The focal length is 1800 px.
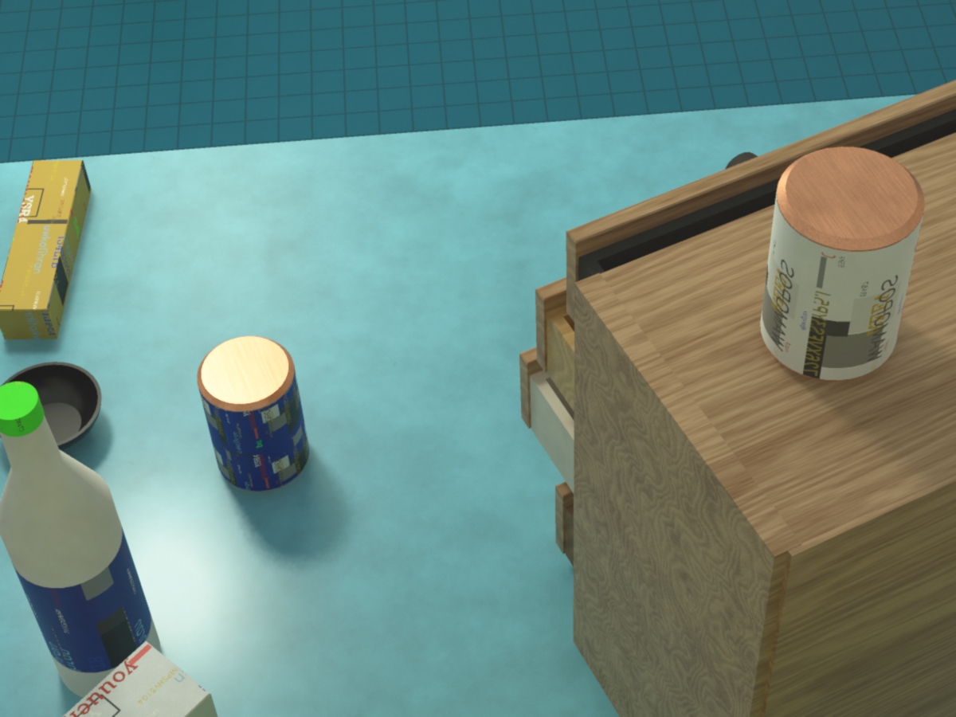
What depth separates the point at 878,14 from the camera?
2.70m

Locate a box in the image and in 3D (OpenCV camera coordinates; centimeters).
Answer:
(44, 250), at (-37.3, -9.3, 154.8)

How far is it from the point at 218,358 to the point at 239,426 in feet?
0.18

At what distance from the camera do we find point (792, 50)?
2653 mm

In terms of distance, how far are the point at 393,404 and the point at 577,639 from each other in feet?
0.90

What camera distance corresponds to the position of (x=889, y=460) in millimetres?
936

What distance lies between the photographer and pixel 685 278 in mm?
1024

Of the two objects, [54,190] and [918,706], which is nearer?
[918,706]

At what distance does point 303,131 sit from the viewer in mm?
2580

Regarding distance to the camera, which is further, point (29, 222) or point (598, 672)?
point (29, 222)

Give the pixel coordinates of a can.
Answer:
[840,262]

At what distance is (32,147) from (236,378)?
1.35m

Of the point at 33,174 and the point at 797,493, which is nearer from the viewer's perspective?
the point at 797,493

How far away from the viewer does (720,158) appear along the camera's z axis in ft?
5.39

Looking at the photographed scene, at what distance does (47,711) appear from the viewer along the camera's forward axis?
1.30 m

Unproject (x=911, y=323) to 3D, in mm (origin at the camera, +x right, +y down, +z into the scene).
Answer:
(240, -19, 995)

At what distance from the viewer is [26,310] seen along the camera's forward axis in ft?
4.94

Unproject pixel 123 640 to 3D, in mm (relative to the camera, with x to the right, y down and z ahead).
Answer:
(-248, 198, 1262)

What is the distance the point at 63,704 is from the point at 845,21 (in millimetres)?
1794
